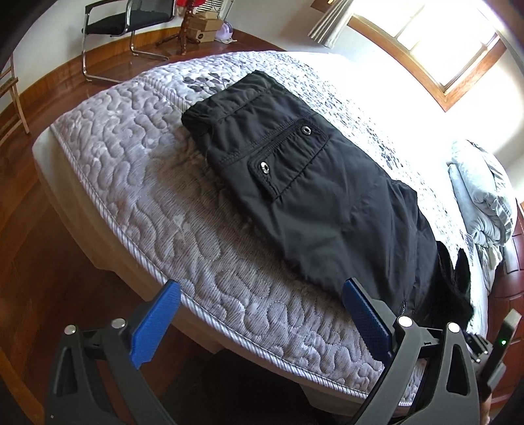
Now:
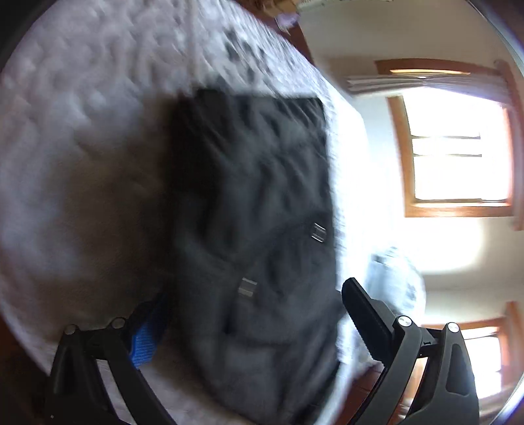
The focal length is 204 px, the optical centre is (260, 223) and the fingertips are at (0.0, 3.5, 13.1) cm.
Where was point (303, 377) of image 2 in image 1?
[395, 249]
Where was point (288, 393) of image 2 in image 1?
[386, 274]
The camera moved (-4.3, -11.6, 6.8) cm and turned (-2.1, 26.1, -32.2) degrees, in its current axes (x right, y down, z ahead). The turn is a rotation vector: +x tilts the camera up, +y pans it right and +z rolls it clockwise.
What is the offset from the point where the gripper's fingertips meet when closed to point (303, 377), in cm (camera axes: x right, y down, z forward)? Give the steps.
Match in image 1: (395, 249)
Lens distortion: too large to triangulate
Depth: about 21.1 cm
Right of the camera: about 5.7 cm
Down from the camera: about 20.6 cm
Offset = (right, down, depth) - fingertips = (5.7, 20.6, 21.1) - (0.0, 3.5, 13.1) = (5.7, 17.1, 8.0) cm
If I closed now, would that point be between the fingertips? no
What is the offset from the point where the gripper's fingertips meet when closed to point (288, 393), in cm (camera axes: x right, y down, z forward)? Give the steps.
Match in image 1: (386, 274)
Lens distortion: too large to triangulate
Depth: about 18.7 cm
Right of the camera: about 3.5 cm
Down from the camera: about 21.2 cm
Offset = (right, down, depth) - fingertips = (3.5, 21.2, 18.7) - (0.0, 3.5, 13.1) = (3.5, 17.7, 5.6) cm
If I closed now, would that point be between the fingertips? no
